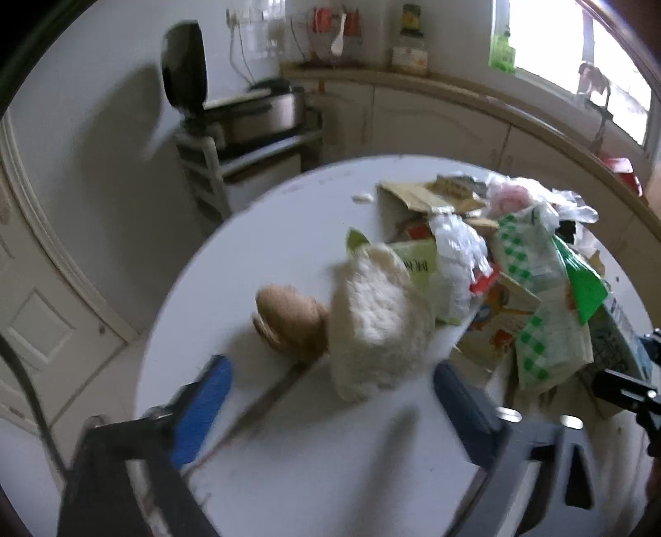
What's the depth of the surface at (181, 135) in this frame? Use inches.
22.3 in
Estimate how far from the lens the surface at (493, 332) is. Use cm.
12.2 cm
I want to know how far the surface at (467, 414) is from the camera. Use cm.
7.4 cm
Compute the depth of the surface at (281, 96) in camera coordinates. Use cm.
55.2 cm
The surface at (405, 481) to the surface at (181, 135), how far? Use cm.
84.2 cm
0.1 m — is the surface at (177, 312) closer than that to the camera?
No
